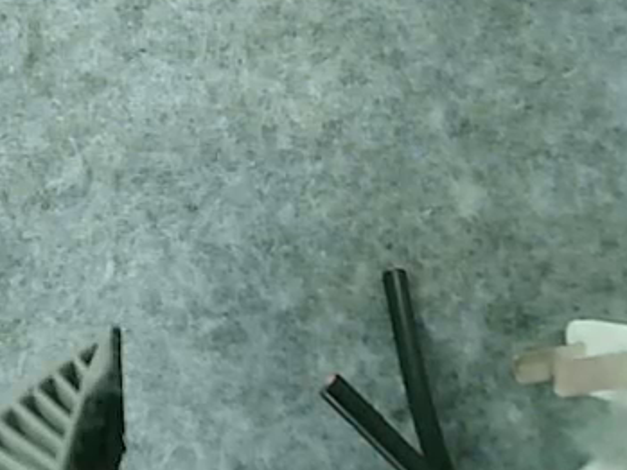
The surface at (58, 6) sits seventeen centimetres from the camera.
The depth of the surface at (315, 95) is seventeen centimetres.
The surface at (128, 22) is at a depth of seventeen centimetres.
